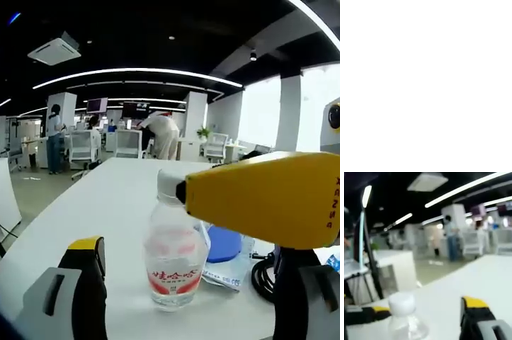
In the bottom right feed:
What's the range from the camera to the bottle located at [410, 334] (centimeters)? Roughly 12.0 centimeters from the viewpoint.
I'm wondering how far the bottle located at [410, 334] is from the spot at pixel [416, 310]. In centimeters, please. Around 25.6 centimeters.
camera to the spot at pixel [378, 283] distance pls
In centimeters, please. 61.4 centimeters, roughly.
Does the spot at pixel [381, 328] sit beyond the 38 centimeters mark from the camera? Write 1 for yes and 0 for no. 0
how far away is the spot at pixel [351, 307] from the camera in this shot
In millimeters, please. Roughly 146 millimeters.
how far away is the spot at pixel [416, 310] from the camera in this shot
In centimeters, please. Depth: 35.9 centimeters.
